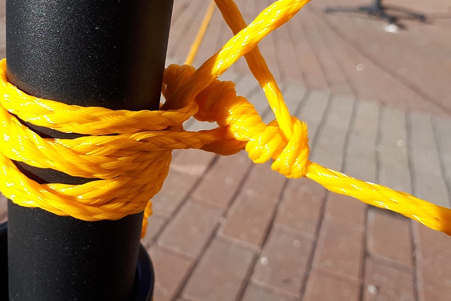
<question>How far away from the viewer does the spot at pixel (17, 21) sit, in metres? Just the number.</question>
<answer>0.91</answer>
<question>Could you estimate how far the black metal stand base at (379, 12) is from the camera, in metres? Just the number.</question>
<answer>3.25</answer>
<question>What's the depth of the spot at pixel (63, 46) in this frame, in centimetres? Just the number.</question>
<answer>90</answer>
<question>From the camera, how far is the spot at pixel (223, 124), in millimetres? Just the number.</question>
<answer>971</answer>
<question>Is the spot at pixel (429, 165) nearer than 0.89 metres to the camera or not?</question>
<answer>no</answer>
